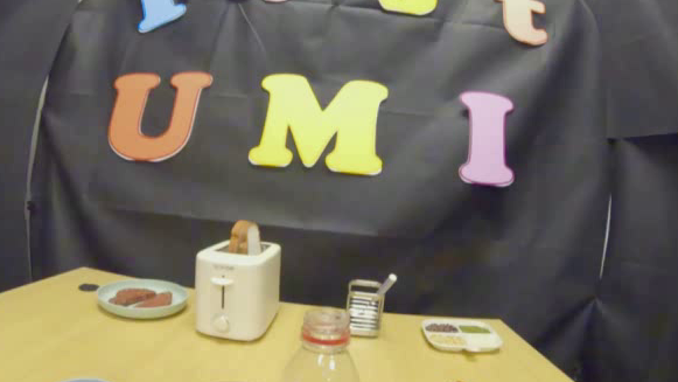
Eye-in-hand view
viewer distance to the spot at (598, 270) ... 36.2 inches
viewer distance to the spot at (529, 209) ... 37.5 inches
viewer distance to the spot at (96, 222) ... 38.7 inches
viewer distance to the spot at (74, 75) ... 40.8 inches
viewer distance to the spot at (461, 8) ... 41.5 inches
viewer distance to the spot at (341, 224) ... 37.1 inches
